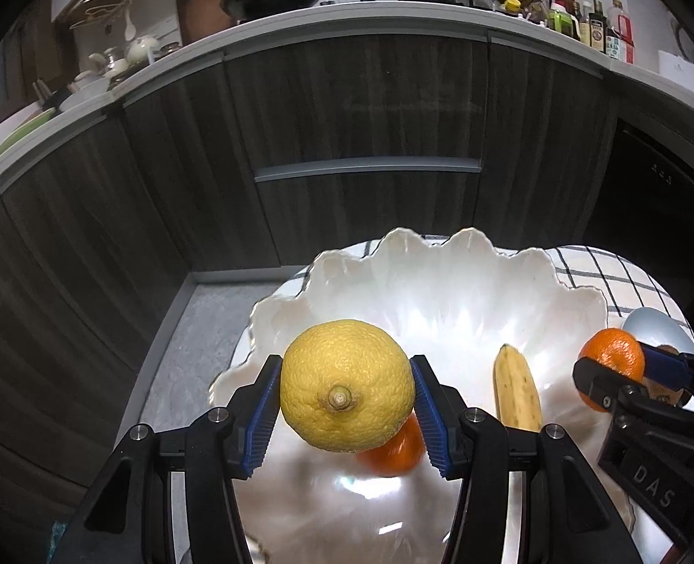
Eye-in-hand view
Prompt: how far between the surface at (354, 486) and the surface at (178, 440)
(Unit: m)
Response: Just about 0.135 meters.

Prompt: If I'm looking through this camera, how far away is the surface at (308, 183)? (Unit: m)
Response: Its depth is about 0.707 meters.

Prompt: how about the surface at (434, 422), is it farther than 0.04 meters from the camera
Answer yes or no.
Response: yes

